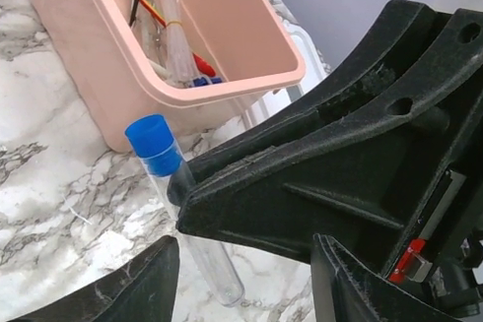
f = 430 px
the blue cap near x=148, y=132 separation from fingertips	5.1 cm
